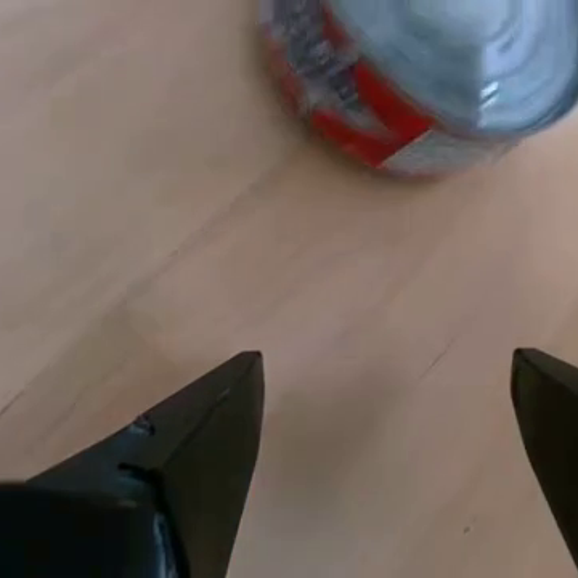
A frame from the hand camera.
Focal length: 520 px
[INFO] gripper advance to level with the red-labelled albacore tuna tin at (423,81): 2.5cm
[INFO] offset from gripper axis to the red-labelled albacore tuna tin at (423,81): right 1.0cm / up 5.8cm
